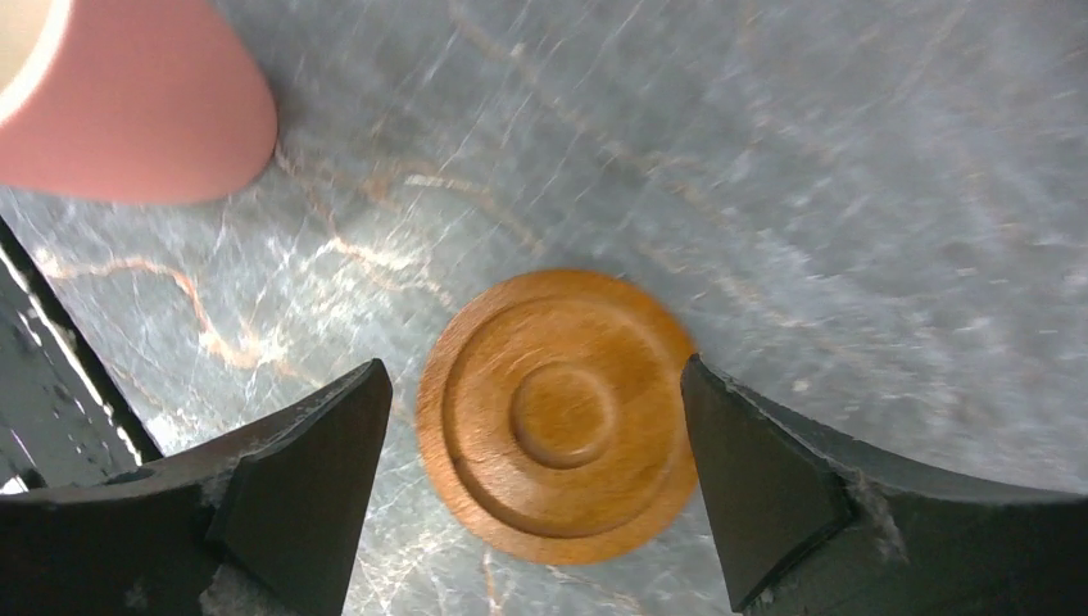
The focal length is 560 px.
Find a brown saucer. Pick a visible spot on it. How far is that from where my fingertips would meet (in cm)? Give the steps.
Where the fingertips would meet: at (535, 372), depth ~ 15.0 cm
Brown saucer: at (549, 407), depth ~ 21.0 cm
Forward = object depth - fingertip depth = 21.0 - 15.0 = 6.0 cm
Right of the fingertips ~ 0.5 cm
Down from the fingertips ~ 2.0 cm
Total distance = sqrt(forward**2 + right**2 + down**2) = sqrt(6.0**2 + 0.5**2 + 2.0**2) = 6.3 cm
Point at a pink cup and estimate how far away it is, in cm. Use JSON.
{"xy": [137, 109], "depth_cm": 14.4}
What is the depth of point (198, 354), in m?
0.224
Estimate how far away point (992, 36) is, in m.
0.205
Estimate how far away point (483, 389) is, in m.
0.209
